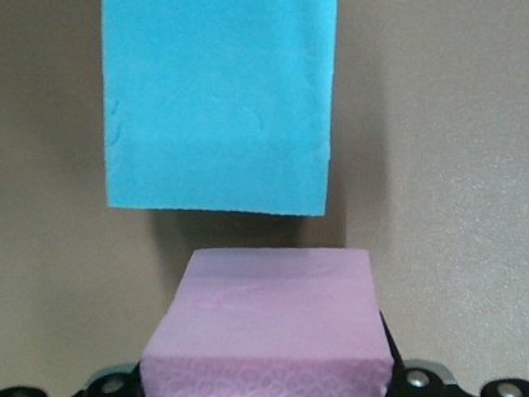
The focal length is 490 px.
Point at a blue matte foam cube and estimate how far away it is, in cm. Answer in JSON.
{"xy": [219, 64], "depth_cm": 12.4}
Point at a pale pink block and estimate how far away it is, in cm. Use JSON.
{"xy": [266, 359], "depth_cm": 11.1}
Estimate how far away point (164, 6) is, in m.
0.12
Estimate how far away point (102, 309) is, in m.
0.21
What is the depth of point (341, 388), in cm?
11.1
